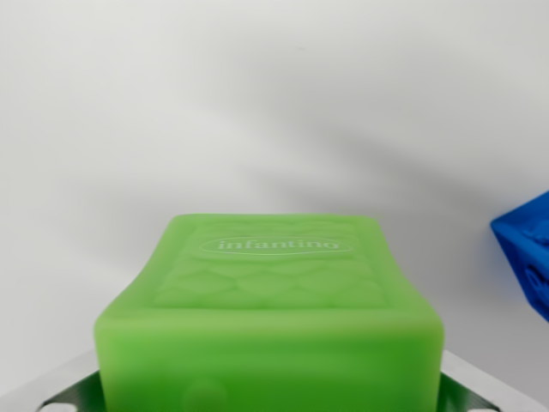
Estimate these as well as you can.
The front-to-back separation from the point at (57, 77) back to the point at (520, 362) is four centimetres.
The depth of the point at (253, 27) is eighteen centimetres.
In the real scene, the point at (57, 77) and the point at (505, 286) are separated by twenty-three centimetres, point to point.
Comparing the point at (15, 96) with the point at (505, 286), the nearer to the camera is the point at (15, 96).
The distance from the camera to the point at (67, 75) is nineteen centimetres.
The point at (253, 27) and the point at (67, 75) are eight centimetres apart.
